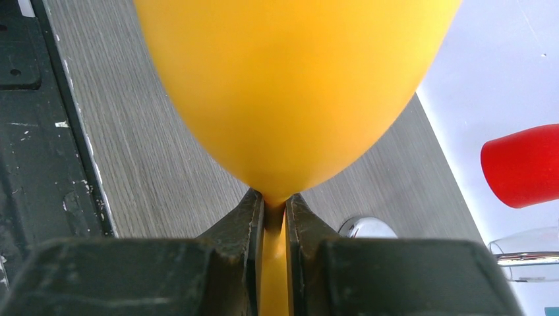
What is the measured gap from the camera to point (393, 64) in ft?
0.225

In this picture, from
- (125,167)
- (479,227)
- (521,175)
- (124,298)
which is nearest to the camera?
(124,298)

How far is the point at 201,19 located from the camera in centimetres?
6.2

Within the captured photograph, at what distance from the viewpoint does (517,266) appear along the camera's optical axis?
294 mm

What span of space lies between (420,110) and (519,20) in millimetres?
244

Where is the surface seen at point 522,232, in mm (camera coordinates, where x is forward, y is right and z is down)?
(635, 543, 166)

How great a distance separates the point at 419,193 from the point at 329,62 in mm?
569

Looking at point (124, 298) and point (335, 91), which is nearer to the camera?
point (124, 298)

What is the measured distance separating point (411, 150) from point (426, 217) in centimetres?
14.0

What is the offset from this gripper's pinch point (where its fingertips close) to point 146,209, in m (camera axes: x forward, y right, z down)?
(0.107, -0.119, 0.029)

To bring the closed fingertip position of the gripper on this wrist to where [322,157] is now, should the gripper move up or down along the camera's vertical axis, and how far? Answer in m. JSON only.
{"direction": "up", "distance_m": 0.017}

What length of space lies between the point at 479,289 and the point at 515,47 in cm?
75.1

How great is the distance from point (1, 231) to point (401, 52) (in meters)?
0.267

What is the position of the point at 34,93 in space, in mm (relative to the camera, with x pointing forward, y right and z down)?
(232, -203, -54)

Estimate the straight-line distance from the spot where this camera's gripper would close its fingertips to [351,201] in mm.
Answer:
303

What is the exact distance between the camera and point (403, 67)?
70 mm

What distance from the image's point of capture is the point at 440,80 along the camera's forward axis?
27.07 inches

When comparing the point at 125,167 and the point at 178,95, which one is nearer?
the point at 178,95

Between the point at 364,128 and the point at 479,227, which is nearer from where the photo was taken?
the point at 364,128

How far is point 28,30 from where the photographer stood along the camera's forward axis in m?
0.242

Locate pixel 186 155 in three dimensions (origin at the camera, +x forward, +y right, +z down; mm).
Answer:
(296, -99, -3)

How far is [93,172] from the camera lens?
24.3cm

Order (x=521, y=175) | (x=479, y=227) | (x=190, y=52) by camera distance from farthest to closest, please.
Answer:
(x=479, y=227), (x=521, y=175), (x=190, y=52)

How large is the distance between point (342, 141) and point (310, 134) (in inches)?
0.40

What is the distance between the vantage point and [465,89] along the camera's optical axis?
65.3 cm

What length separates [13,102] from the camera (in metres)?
0.222

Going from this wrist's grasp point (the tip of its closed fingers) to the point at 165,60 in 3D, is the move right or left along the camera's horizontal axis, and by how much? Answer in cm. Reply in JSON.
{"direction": "left", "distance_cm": 2.7}
